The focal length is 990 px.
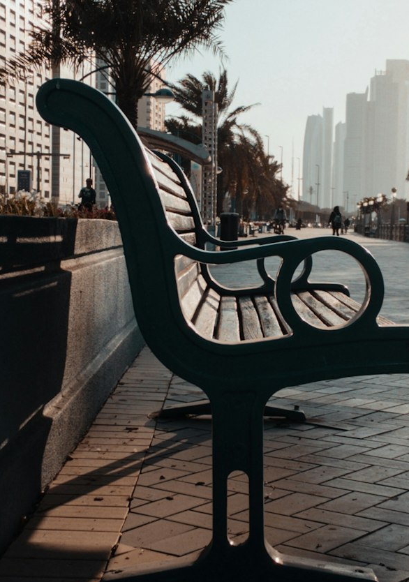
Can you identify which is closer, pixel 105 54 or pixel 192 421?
pixel 192 421

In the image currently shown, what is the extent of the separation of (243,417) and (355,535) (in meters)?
0.78

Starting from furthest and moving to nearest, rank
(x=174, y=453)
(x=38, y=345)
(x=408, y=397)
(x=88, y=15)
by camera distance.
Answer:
(x=88, y=15) → (x=408, y=397) → (x=174, y=453) → (x=38, y=345)

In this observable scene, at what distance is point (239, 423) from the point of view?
106 inches

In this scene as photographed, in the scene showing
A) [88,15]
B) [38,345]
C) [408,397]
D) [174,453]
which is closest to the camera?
[38,345]

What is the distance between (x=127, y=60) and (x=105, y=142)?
58.7ft

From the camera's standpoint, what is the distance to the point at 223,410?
2683 millimetres

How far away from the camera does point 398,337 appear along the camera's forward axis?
2565 millimetres

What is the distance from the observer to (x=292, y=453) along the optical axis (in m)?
4.30

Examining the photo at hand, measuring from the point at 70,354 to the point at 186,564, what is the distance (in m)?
1.57

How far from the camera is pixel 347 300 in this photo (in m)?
4.23

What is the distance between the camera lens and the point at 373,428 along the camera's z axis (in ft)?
16.2

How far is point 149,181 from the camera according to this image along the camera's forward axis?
262 centimetres

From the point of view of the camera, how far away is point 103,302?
531 centimetres

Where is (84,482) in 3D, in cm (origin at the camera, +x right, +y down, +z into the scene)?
(-45, 71, 375)

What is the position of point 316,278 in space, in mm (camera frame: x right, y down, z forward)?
(1762, -204, 15573)

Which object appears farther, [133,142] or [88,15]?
[88,15]

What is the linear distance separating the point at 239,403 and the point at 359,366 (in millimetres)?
341

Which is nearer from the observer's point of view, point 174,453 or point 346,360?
point 346,360

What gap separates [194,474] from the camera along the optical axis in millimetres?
3932

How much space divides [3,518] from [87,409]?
5.47 feet

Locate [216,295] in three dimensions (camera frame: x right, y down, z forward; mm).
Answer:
(56, 20, 4521)

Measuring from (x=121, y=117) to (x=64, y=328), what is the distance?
1463 millimetres
